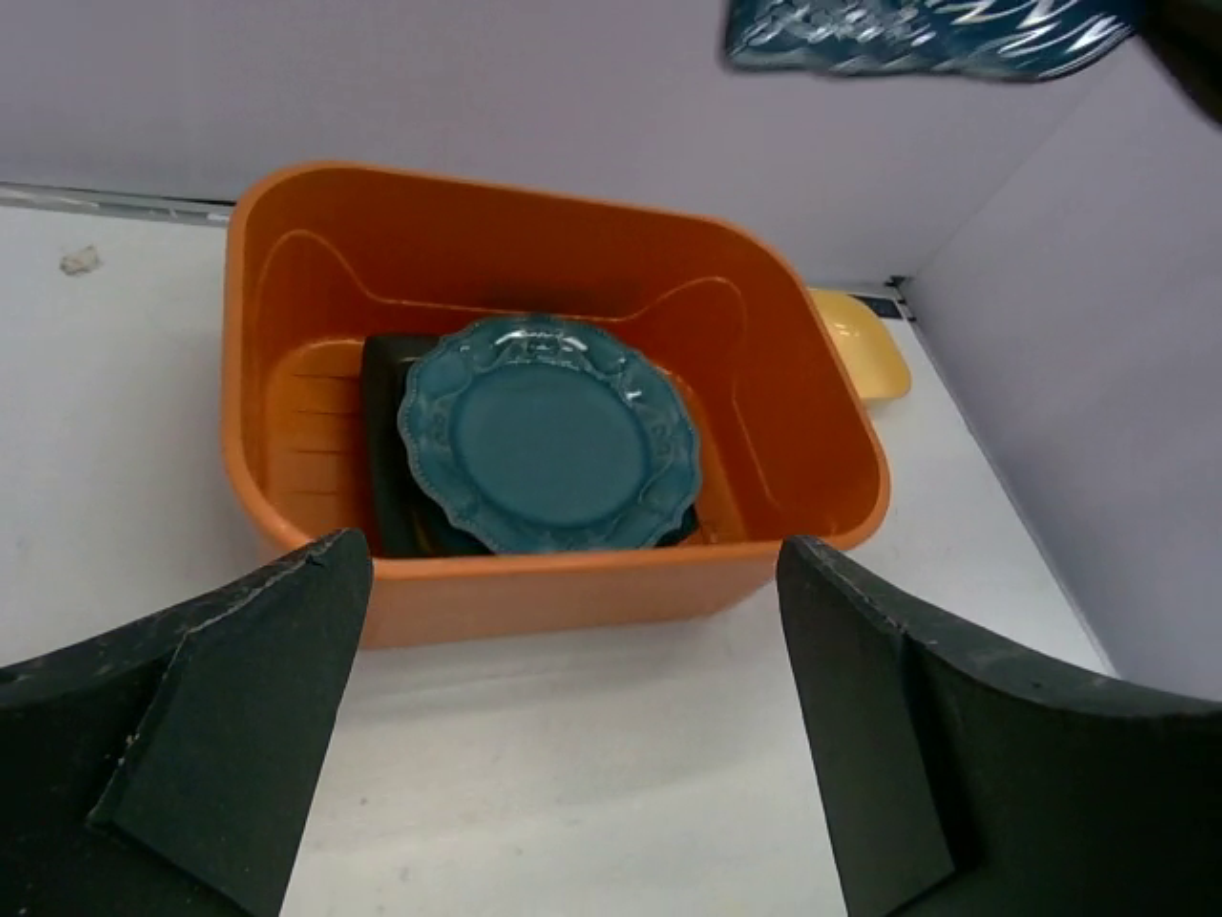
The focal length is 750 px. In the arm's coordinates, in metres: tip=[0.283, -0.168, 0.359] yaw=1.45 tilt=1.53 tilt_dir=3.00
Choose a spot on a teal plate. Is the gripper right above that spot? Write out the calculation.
Teal plate: at (545, 434)
Going straight down, the gripper lands at: (353, 848)
Gap right in the picture ≈ 0.070 m
Gap up in the picture ≈ 0.247 m
Picture right, in the arm's axes = (cos(yaw), sin(yaw)) = (cos(1.45), sin(1.45)) = (0.121, 0.993)
Picture up, in the arm's axes = (-sin(yaw), cos(yaw)) = (-0.993, 0.121)
Move = gap right × picture right + gap up × picture up = 0.070 × (0.121, 0.993) + 0.247 × (-0.993, 0.121) = (-0.237, 0.099) m
New position = tip + move = (0.283, -0.168) + (-0.237, 0.099) = (0.046, -0.069) m
Distance to move = √((-0.237)² + 0.099²) = 0.257 m
Lined up (within 0.02 m)? 0.257 ≥ 0.02, so no
